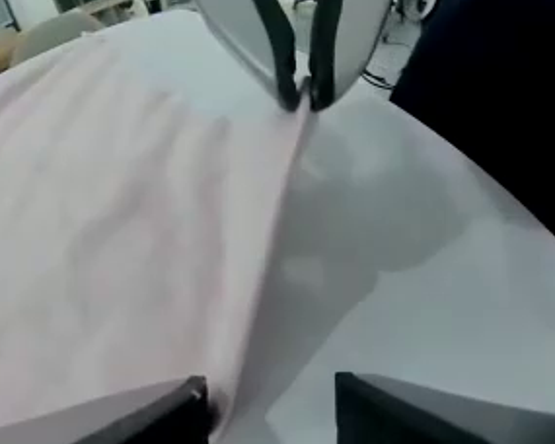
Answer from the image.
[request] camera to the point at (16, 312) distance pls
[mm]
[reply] approximately 130 mm
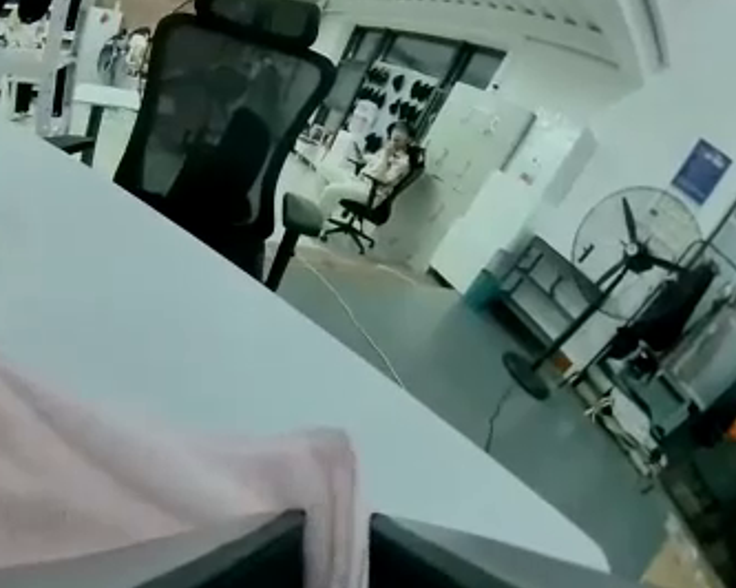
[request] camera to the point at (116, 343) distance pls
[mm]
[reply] approximately 125 mm
